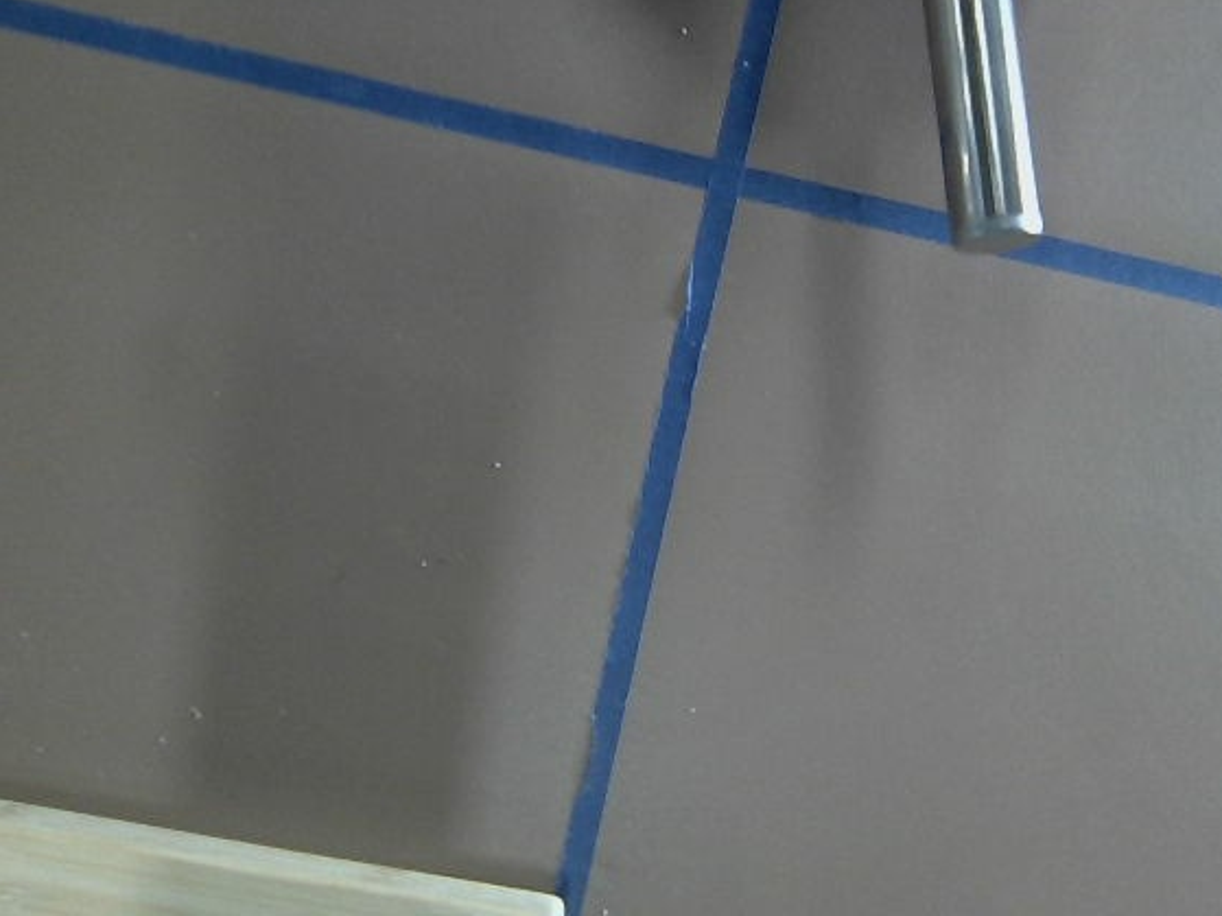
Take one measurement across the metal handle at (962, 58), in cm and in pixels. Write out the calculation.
Actual size ≈ 1.8 cm
Edge pixels: (931, 62), (1018, 52)
Size in pixels = √((1018 - 931)² + (62 - 52)²) = 88 px
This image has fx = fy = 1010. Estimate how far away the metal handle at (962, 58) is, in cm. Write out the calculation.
Depth = focal length × actual size / size in pixels = 1010 × 1.8 / 88 = 20.7 cm
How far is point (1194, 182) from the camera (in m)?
0.327
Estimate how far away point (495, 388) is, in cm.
32.0
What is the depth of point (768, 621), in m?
0.327
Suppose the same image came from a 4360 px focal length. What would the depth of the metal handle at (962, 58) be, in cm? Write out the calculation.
Depth = focal length × actual size / size in pixels = 4360 × 1.8 / 88 = 89.2 cm
